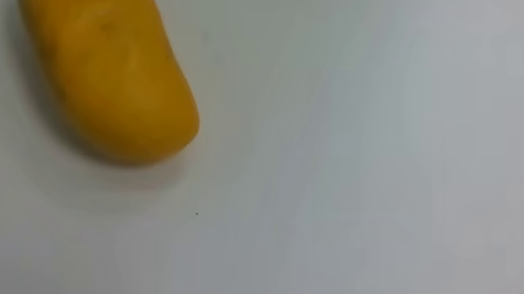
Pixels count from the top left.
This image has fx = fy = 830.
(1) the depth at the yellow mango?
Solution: 31.3 centimeters or so.
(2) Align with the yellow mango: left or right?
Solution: Left, judging by the image.
